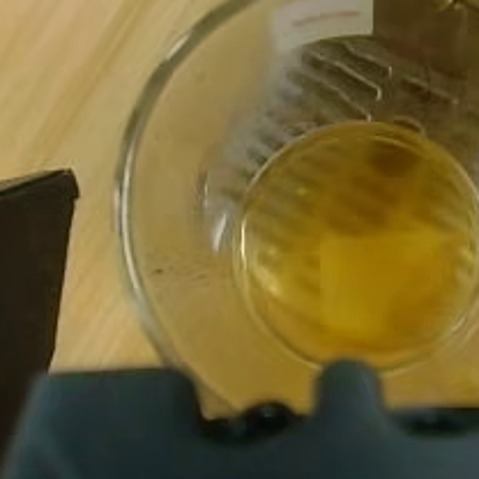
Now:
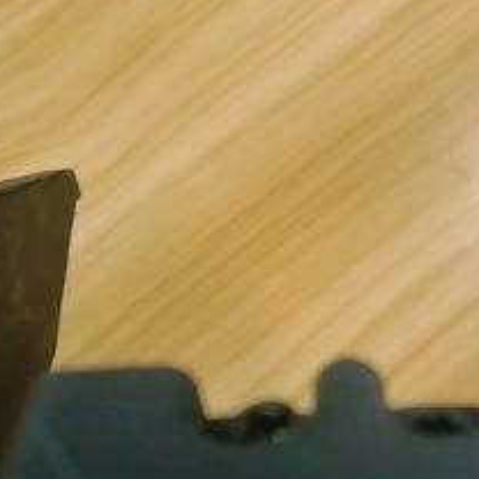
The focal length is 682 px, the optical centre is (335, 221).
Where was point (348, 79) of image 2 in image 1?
out of view
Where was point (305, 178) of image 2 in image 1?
out of view
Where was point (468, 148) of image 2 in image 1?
out of view
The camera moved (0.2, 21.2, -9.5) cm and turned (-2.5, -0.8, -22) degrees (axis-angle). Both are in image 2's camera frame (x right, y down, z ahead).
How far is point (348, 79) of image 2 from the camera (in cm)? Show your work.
Match in image 1: out of view, so can't triangulate
Depth ≈ 28.0 cm
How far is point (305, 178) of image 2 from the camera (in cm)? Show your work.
Match in image 1: out of view, so can't triangulate
Depth ≈ 27.5 cm
